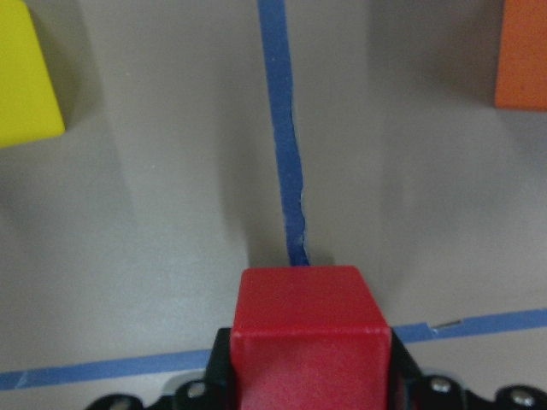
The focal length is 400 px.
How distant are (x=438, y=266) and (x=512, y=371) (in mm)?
69

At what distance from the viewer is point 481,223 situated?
0.555 feet

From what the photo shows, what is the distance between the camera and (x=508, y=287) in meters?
0.177

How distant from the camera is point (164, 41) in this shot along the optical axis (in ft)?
0.491

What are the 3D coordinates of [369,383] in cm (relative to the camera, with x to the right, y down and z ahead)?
(2.9, 5.5, 12.3)

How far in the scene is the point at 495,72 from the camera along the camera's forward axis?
6.03 inches

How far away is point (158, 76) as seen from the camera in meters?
0.153

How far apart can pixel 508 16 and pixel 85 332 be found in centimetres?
21.8

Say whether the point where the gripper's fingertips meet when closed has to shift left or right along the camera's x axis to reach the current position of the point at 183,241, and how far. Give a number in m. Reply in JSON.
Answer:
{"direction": "left", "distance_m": 0.051}

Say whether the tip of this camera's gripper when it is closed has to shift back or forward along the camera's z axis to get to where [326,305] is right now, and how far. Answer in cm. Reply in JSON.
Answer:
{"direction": "back", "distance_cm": 2.7}

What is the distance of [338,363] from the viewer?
0.397ft

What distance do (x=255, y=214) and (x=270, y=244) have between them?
0.049 ft

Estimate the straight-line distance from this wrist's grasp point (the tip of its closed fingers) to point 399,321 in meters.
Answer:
0.050

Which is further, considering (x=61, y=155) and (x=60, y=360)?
(x=60, y=360)

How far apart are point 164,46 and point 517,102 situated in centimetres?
13.1

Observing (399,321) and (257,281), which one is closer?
(257,281)

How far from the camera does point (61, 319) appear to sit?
0.181 metres

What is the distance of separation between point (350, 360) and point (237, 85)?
106 millimetres

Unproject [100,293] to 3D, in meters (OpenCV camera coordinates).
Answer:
(-0.078, 0.039, 0.177)

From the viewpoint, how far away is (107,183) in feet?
0.538

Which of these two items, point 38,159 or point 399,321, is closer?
point 38,159

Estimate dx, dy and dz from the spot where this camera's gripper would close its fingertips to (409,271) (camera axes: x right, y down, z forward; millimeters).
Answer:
(47, -28, 15)

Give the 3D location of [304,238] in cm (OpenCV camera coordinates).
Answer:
(1.3, 1.5, 17.1)

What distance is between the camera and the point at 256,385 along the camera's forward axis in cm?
12.3

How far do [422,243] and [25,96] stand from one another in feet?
0.528
